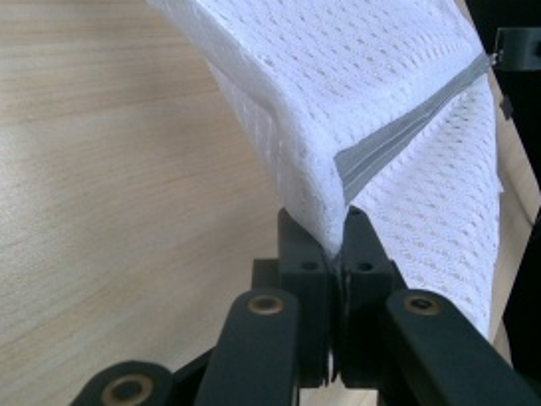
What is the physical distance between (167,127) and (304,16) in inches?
3.50

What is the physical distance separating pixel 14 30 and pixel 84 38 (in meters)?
0.018

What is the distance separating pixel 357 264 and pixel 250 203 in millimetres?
80

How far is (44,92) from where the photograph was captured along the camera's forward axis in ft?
0.361

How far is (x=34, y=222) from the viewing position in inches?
3.94

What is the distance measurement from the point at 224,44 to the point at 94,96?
0.043 metres

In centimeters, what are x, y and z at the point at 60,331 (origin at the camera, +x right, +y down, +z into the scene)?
(-4.8, 2.9, 9.8)

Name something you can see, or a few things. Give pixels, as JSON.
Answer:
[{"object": "mesh", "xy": [353, 62]}]

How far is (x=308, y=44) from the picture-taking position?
18.2 cm

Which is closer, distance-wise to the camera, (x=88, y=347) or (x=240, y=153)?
(x=88, y=347)

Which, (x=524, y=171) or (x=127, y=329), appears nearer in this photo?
(x=127, y=329)

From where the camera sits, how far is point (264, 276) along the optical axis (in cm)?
8.6

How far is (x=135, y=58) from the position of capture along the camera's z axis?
13.4 cm

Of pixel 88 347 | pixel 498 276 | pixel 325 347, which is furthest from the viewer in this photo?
pixel 498 276

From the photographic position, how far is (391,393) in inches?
2.73

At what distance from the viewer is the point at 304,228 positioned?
0.098m

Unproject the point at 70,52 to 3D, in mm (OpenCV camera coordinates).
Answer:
(-54, -41, 118)

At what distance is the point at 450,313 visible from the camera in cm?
6.7
